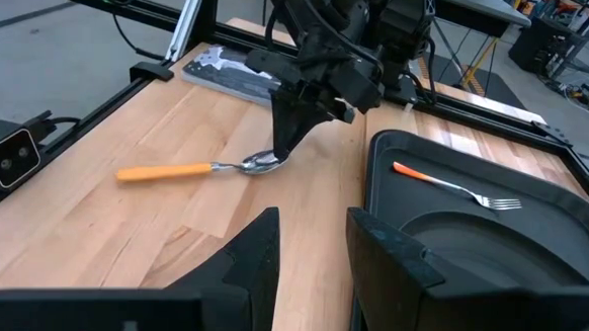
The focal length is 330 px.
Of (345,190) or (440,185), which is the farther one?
(440,185)

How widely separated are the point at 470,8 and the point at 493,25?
0.08 meters

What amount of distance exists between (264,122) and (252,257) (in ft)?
1.37

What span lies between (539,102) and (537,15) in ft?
4.83

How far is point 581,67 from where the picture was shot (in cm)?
370.1

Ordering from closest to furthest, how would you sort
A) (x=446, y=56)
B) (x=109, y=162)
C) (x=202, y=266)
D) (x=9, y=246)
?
1. (x=202, y=266)
2. (x=9, y=246)
3. (x=109, y=162)
4. (x=446, y=56)

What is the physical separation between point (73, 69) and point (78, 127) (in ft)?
6.06

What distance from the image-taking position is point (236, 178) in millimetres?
379

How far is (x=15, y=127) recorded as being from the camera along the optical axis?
28.7 centimetres

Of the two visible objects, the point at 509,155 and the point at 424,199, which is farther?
the point at 509,155

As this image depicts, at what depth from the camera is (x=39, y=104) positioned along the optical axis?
1540 mm

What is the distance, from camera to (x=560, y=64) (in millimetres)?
3749

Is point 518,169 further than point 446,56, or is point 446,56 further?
point 446,56

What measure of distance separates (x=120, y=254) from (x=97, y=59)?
212.1 centimetres

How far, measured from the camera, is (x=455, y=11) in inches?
36.63

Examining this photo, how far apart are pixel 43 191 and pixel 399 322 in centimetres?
34.6

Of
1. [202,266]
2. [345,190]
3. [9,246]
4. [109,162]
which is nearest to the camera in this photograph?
[202,266]

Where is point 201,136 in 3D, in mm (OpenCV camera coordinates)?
(-119, -38, 419)

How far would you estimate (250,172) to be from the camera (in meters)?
0.38

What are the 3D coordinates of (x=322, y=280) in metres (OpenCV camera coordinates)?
(0.026, 0.108, 0.308)

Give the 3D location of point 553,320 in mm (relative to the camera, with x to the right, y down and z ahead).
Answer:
(29, 17, 37)

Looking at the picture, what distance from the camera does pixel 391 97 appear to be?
621 millimetres

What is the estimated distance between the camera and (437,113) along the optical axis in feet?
2.09
